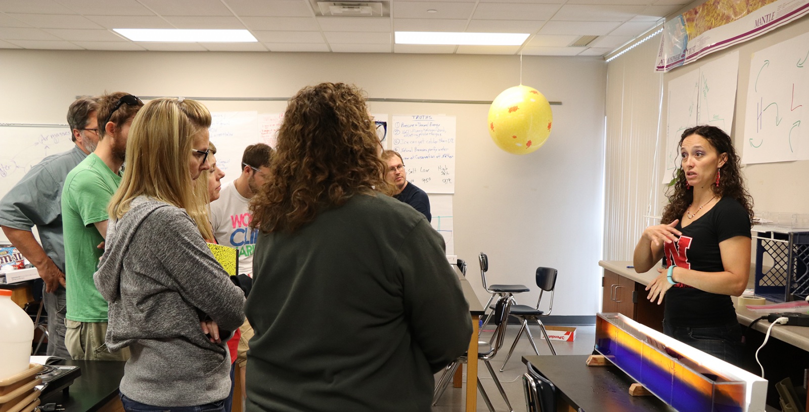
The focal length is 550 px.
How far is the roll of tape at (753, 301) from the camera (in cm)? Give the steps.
Endpoints: (737, 300), (765, 300)
Real span ≈ 11.9 cm
Span in the image = 765 − 737 = 28 px
Depth = focal length × real span ÷ span in the image = 550 × 11.9 ÷ 28 = 233.8 cm
